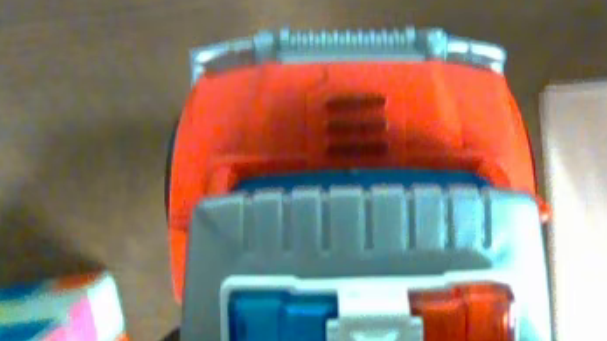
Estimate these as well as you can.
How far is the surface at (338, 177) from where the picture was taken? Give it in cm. The camera is 7cm from the surface at (338, 177).
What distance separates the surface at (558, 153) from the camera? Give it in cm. I'd estimate 18cm.
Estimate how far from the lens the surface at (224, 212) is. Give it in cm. Maybe 7cm.
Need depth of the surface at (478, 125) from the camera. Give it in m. Close to 0.08m.
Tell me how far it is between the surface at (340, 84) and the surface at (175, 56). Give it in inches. They're about 5in apart.
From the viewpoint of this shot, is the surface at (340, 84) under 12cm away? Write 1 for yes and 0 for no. 1
